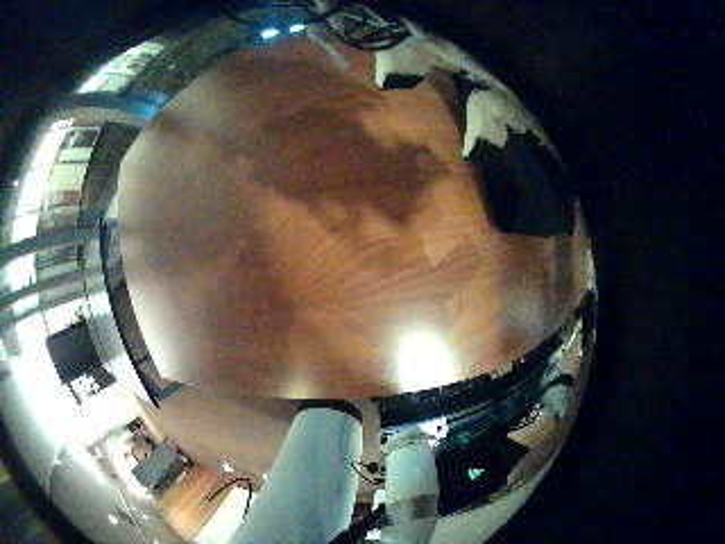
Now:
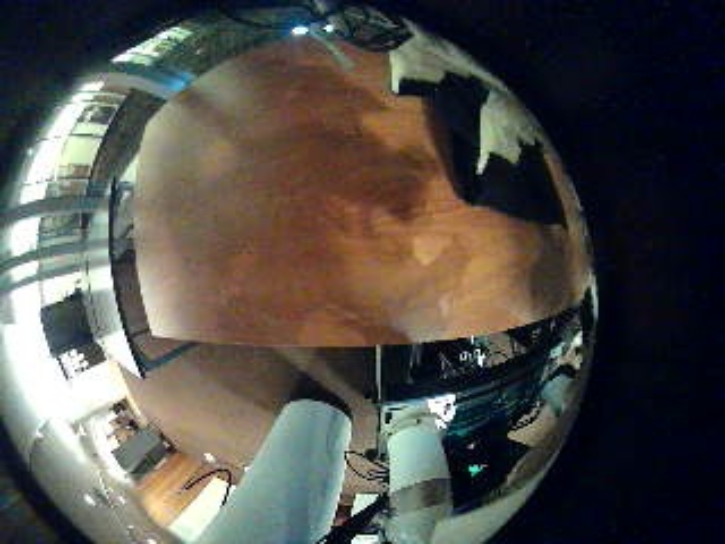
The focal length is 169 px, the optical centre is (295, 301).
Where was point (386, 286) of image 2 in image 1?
[366, 352]
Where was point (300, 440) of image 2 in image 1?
[313, 449]
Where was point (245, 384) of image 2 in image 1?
[256, 396]
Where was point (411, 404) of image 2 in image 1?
[404, 429]
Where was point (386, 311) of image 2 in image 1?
[367, 372]
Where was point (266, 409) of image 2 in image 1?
[280, 418]
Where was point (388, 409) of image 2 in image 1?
[383, 434]
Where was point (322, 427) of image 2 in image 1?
[334, 434]
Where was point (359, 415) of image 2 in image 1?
[369, 418]
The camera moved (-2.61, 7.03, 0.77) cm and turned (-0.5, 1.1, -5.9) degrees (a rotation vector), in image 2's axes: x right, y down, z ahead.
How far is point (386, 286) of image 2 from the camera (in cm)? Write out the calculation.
Same point in image 1: (366, 352)
Lens distortion: too large to triangulate
Depth by eye ≈ 15.2 cm
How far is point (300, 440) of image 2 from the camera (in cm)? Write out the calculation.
Same point in image 1: (313, 449)
Lens distortion: too large to triangulate
Depth by eye ≈ 70.6 cm
